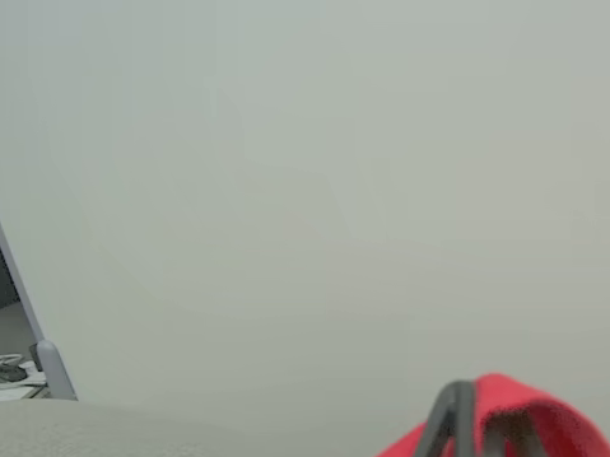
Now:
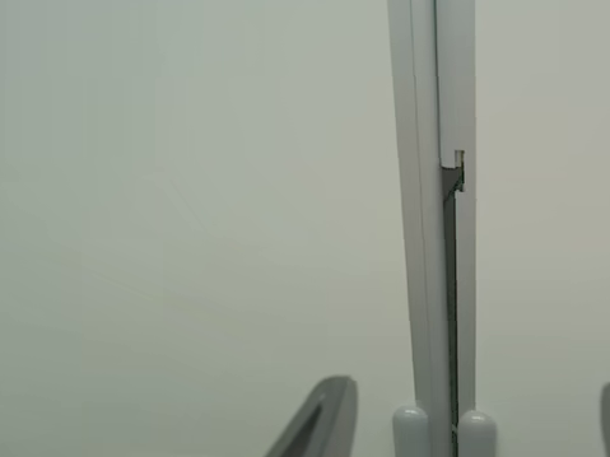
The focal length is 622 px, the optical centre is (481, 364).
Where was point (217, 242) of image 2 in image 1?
[480, 261]
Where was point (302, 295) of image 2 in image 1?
[557, 316]
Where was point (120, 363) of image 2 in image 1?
[374, 372]
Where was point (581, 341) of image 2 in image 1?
out of view
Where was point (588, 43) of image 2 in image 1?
out of view
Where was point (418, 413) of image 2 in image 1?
out of view
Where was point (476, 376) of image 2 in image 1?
out of view
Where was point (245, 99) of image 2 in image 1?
[526, 123]
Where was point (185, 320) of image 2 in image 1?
[439, 334]
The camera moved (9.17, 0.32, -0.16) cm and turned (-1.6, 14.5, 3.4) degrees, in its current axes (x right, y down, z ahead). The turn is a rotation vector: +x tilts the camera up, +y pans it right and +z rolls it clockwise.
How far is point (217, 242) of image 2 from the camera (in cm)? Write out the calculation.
Match in image 1: (480, 261)
Lens distortion: small
Corrected for the turn = (480, 261) rotated by (1.6, -14.5, -3.4) degrees = (312, 244)
Disparity in x = 312 - 217 = 95 px
Pixels from centre = 312 - 481 = -169 px
Depth = (focal length * move right - pixels from centre * move ahead) / disparity = (622 * 9.17 - (-169) * (-0.16)) / 95 = (5703.74 - 27.04) / 95 = 5676.7 / 95 = 59.8 cm
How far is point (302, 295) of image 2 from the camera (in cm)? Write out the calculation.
Match in image 1: (557, 316)
Lens distortion: small
Corrected for the turn = (557, 316) rotated by (1.6, -14.5, -3.4) degrees = (395, 299)
Disparity in x = 395 - 302 = 93 px
Pixels from centre = 395 - 481 = -86 px
Depth = (focal length * move right - pixels from centre * move ahead) / disparity = (622 * 9.17 - (-86) * (-0.16)) / 93 = (5703.74 - 13.76) / 93 = 5689.98 / 93 = 61.2 cm
